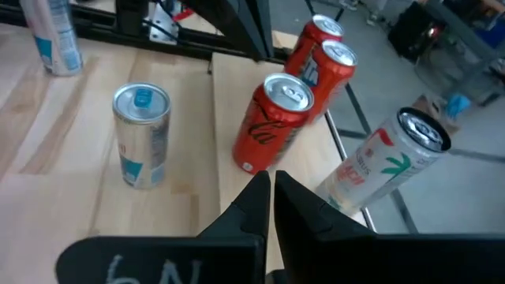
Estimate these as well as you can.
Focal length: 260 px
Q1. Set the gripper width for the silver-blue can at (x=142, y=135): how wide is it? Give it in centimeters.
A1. 4.8 cm

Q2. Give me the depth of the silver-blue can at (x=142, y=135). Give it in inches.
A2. 9.5 in

